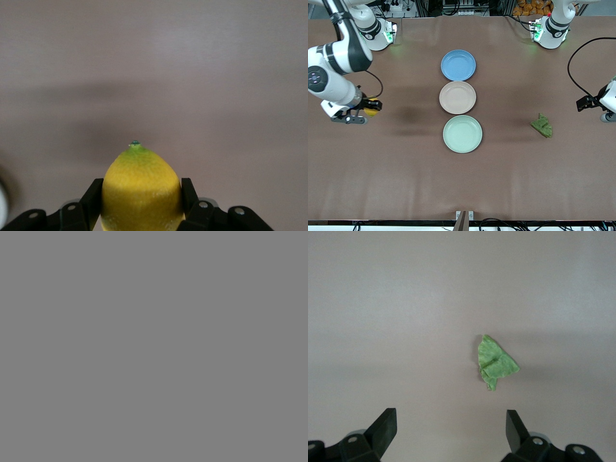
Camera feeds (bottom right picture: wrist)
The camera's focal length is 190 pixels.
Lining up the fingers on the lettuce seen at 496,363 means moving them 0.088 m right and 0.000 m up.
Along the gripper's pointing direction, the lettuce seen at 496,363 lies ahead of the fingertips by 0.291 m.
